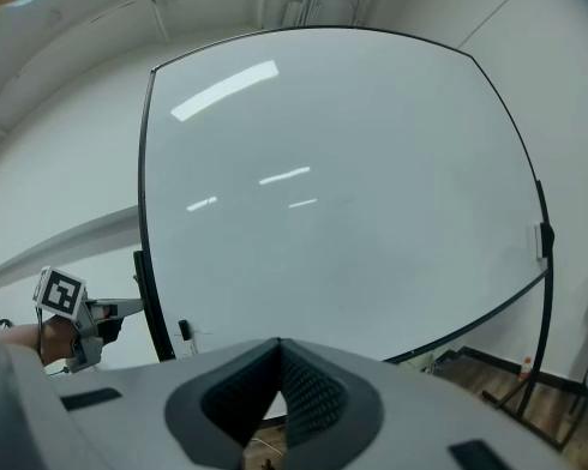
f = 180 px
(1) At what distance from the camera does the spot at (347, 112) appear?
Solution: Roughly 0.319 m.
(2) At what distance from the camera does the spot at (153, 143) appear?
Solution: Roughly 0.326 m.
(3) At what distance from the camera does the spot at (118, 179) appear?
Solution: Roughly 0.684 m.
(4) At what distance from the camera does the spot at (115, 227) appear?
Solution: Roughly 0.768 m.
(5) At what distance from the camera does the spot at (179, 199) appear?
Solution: Roughly 0.311 m.
